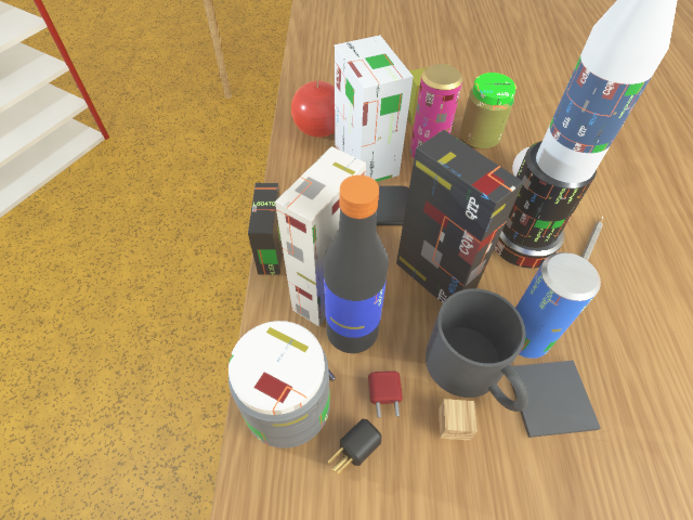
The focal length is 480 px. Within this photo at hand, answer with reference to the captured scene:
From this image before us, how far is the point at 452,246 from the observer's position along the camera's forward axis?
492 mm

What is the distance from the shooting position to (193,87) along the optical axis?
2.039m

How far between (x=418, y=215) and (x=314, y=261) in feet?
0.432

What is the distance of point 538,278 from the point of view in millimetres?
448

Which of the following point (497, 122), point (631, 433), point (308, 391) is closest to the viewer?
point (308, 391)

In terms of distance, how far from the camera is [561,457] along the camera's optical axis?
0.472 metres

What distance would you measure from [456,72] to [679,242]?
0.368m

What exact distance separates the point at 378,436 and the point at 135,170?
5.244 feet

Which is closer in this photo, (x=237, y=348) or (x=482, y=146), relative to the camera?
(x=237, y=348)

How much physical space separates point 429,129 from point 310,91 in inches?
7.05

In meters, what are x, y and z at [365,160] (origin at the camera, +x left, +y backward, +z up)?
(-0.025, -0.643, 0.133)

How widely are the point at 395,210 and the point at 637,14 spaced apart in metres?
0.343

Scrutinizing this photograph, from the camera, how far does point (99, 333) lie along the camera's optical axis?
1.371 meters

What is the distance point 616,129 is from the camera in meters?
0.437

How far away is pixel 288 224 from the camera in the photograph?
42.4 cm

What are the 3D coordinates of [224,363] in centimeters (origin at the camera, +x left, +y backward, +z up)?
(33.6, -132.2, -28.5)

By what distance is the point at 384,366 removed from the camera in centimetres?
52.5

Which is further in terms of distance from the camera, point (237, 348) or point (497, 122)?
point (497, 122)

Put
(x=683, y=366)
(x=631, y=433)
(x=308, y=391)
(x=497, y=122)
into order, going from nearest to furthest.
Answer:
(x=308, y=391) → (x=631, y=433) → (x=683, y=366) → (x=497, y=122)

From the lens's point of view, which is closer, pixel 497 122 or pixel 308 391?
pixel 308 391

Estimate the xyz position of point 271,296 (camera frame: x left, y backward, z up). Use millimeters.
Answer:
(90, -574, -43)

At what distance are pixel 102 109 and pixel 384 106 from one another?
69.45 inches

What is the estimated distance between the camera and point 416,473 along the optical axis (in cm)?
46.2
